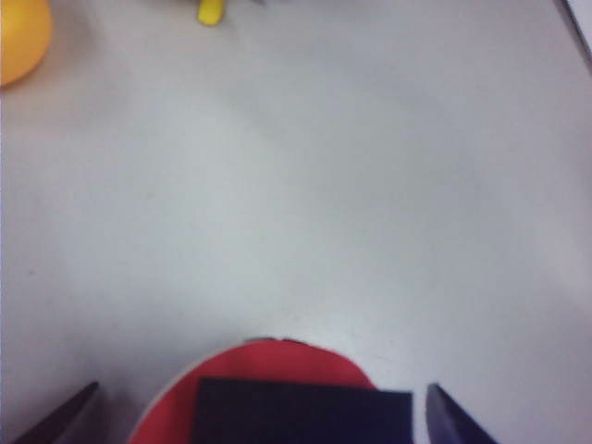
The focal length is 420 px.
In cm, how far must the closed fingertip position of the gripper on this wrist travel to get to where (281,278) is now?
3.6

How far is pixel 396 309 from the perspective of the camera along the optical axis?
0.131 metres

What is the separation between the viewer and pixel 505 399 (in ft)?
0.432

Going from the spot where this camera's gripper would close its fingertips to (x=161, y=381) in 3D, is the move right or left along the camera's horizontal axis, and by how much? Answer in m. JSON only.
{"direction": "left", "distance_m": 0.027}

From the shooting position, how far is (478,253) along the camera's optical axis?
0.476 ft

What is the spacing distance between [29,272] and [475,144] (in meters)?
0.151

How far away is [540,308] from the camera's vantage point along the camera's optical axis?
145mm

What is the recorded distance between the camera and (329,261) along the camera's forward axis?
0.129 metres

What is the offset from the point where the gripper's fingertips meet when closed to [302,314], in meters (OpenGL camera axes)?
(0.009, 0.011, -0.027)

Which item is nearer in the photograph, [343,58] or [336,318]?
[336,318]

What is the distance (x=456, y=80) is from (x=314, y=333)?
114 millimetres

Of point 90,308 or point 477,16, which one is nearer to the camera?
point 90,308

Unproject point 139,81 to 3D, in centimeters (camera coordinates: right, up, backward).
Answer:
(-5.1, 4.4, -13.0)

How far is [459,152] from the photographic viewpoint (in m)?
0.156

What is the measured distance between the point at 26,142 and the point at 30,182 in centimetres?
1.2

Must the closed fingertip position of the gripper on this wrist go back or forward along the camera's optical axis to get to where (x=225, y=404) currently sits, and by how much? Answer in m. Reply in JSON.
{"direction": "back", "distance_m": 0.018}

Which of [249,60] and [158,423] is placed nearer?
[158,423]

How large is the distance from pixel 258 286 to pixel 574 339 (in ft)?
0.366

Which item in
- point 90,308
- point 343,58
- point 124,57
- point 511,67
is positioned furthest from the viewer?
point 511,67

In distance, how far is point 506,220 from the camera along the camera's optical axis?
0.501 feet

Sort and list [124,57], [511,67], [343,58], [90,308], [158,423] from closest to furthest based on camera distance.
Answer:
[158,423], [90,308], [124,57], [343,58], [511,67]

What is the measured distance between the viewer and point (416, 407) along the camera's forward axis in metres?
0.124

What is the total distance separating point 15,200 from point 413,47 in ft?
0.475

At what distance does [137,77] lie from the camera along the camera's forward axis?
13.0cm

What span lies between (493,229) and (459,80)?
0.062 metres

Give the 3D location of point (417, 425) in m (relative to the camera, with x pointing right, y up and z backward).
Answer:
(0.033, -0.059, -0.123)

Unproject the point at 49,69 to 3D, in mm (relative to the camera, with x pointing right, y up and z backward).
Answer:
(-75, 45, -123)
